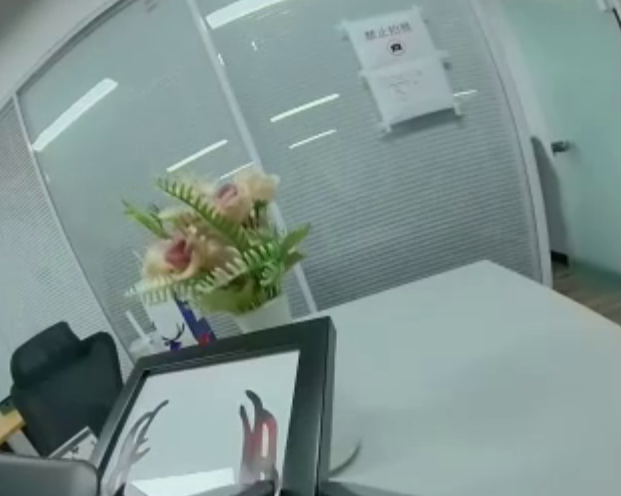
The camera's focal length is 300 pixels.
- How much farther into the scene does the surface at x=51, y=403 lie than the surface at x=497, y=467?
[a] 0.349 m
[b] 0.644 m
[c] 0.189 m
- [b]
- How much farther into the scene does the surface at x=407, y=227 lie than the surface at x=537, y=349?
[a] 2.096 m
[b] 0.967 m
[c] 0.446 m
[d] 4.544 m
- [b]
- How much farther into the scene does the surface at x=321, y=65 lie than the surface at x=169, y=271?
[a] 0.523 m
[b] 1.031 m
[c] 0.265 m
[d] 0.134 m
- [b]
